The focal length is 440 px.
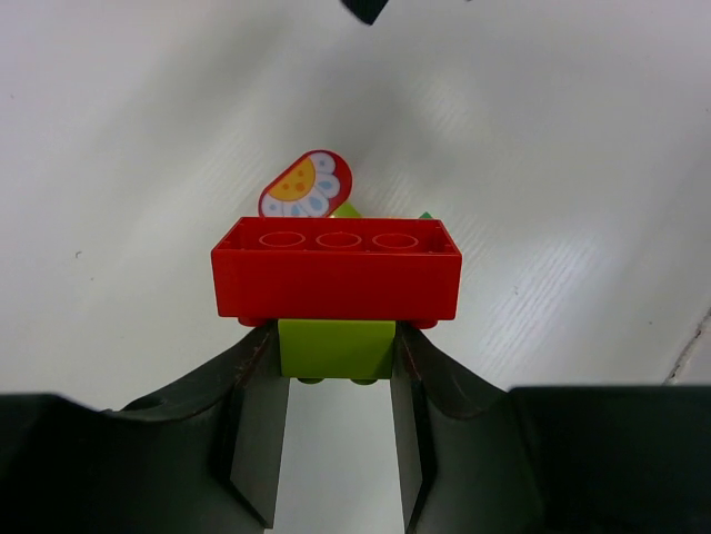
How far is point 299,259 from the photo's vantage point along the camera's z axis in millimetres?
110

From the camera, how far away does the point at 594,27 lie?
32.4cm

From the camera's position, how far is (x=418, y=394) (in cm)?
7.9

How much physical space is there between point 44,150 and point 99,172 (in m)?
0.038

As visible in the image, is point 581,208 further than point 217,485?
Yes

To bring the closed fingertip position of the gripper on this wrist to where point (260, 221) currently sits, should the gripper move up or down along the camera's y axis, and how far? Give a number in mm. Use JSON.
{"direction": "up", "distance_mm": 32}

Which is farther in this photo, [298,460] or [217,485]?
[298,460]

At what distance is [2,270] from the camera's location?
0.900ft

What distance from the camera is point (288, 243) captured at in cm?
12.6

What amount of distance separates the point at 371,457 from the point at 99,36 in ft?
1.103

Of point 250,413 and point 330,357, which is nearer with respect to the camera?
point 250,413

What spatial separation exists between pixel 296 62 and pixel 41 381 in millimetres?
266

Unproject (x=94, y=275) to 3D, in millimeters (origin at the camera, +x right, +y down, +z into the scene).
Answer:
(-171, 5, 279)

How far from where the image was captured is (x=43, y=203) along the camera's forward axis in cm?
28.0

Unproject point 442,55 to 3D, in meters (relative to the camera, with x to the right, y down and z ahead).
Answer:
(0.060, -0.153, 0.312)

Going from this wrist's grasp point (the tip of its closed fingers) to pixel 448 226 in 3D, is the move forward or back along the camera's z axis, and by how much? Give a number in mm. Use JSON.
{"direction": "forward", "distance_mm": 151}

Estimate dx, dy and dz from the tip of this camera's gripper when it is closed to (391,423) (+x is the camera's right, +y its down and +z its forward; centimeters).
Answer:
(2.8, 8.4, 13.6)

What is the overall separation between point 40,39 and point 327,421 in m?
0.318

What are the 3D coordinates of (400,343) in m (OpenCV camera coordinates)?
(0.011, 0.019, 0.113)

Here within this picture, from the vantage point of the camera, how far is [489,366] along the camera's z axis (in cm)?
29.4

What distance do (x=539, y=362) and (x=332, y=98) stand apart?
0.757ft

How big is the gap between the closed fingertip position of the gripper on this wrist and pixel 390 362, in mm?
32

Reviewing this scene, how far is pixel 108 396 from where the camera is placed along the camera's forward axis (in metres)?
0.272

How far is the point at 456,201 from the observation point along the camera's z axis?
0.302 meters

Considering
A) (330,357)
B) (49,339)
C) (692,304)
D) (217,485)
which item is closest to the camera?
(217,485)

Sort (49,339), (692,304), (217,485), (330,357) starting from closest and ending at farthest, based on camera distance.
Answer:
(217,485)
(330,357)
(49,339)
(692,304)

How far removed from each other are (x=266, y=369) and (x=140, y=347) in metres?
0.211
